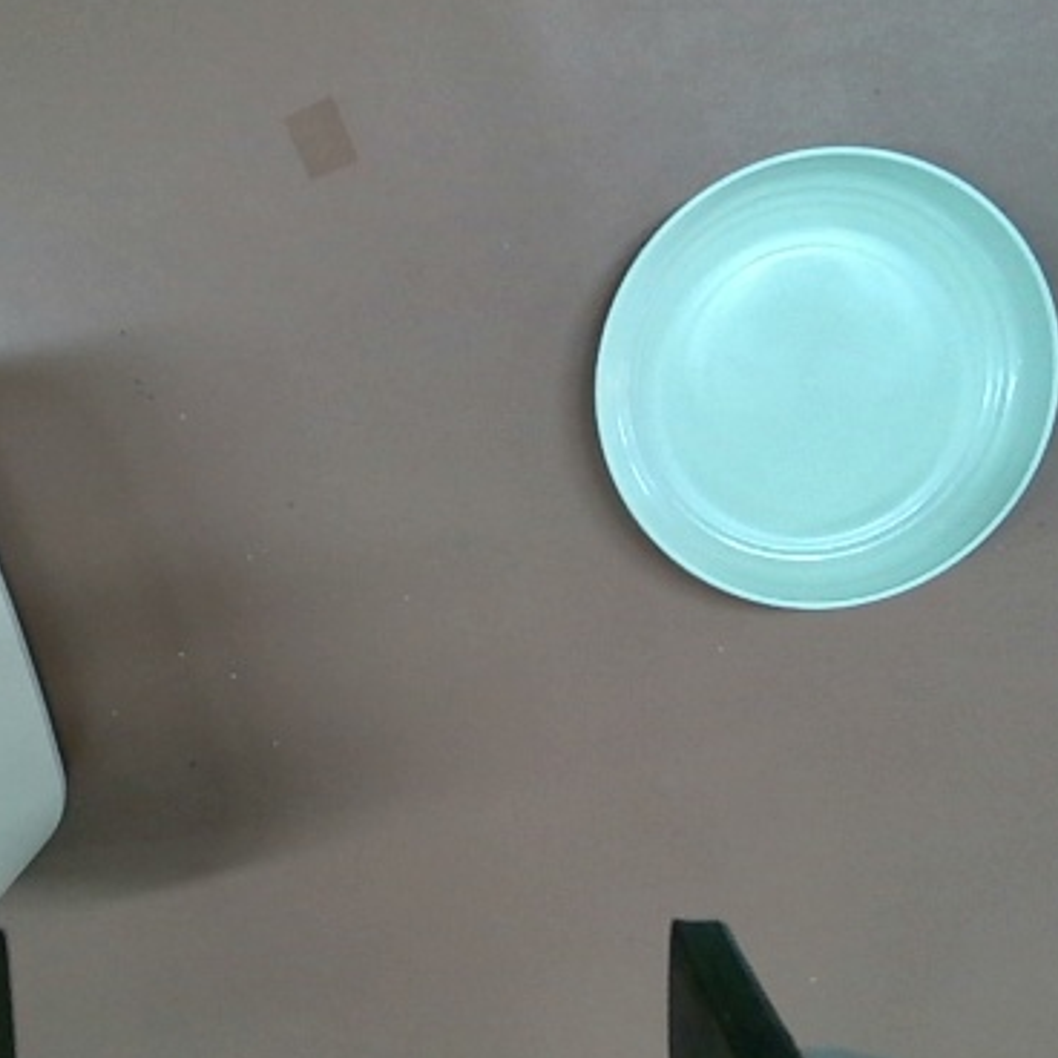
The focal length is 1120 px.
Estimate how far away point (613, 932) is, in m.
0.56
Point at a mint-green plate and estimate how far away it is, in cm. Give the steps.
Position in the image: (826, 386)
Edges: (660, 545), (995, 210)
Size in pixels = √((995 - 660)² + (545 - 210)²) = 474 px
Real size ≈ 20.0 cm
Depth = focal length · real size / size in pixels = 1120 · 20.0 / 474 = 47.3 cm
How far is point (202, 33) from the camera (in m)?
0.49
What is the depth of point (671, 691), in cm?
53.6
